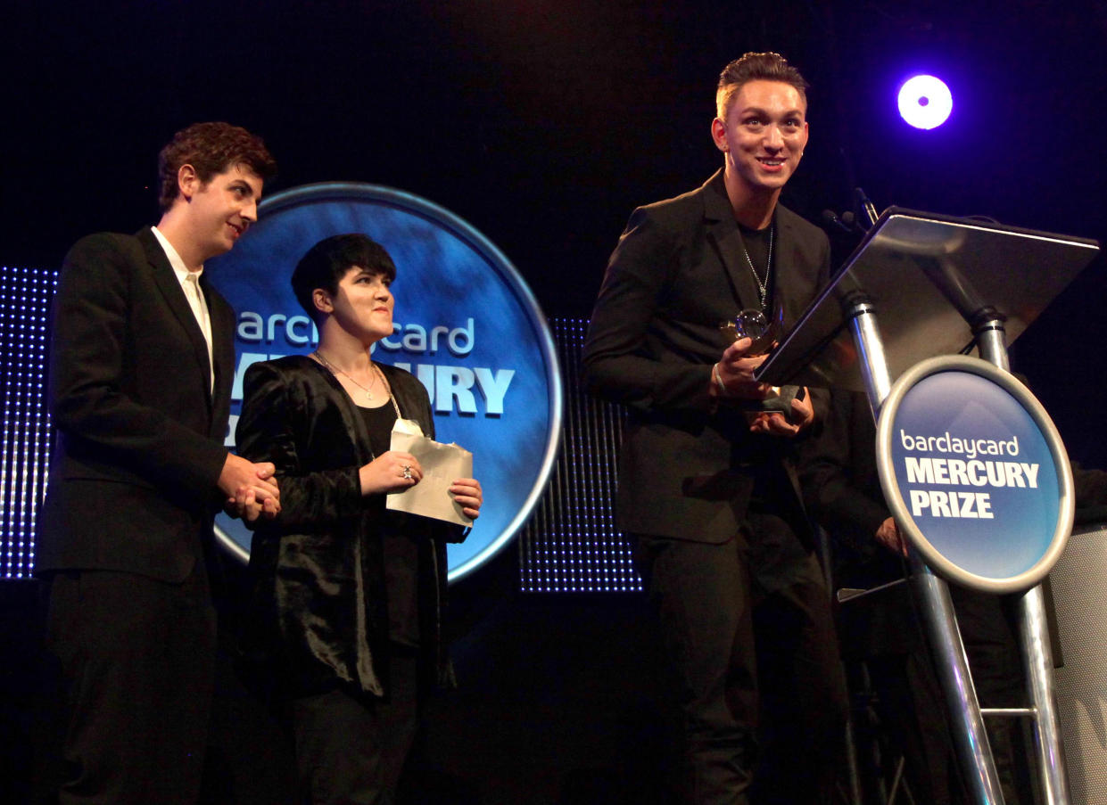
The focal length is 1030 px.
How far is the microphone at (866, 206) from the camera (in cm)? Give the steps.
Edge pixels: (855, 187), (873, 226)
Real size across the view ≈ 9.0 cm
Size in the image = √((873 - 855)² + (226 - 187)²) = 43 px
Distance = focal length × real size / size in the image = 1030 × 9.0 / 43 = 215.6 cm
